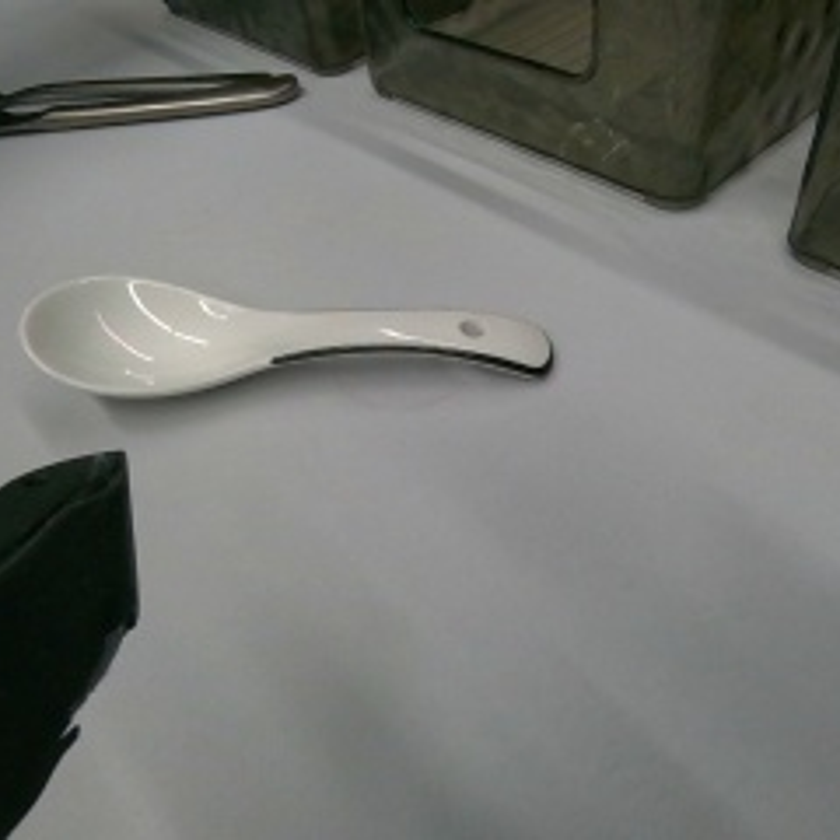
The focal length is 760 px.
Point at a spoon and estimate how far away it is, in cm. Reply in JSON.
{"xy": [127, 337], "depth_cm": 20.4}
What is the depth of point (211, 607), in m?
0.158
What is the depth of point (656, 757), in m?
0.125
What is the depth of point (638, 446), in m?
0.167
